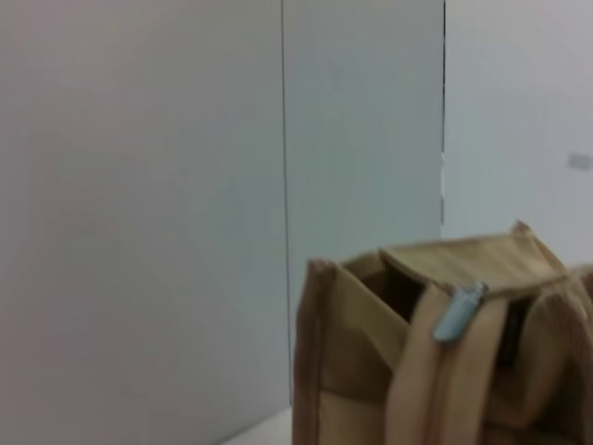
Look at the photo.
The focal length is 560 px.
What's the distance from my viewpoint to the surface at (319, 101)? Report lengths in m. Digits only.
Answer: 0.650
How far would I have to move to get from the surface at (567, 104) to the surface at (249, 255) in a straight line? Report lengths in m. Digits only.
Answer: 0.554
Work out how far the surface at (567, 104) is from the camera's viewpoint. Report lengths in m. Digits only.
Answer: 0.828
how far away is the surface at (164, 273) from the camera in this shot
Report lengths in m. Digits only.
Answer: 0.485
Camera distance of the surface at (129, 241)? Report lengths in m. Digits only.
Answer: 0.456
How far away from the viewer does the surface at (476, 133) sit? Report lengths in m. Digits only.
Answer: 0.911
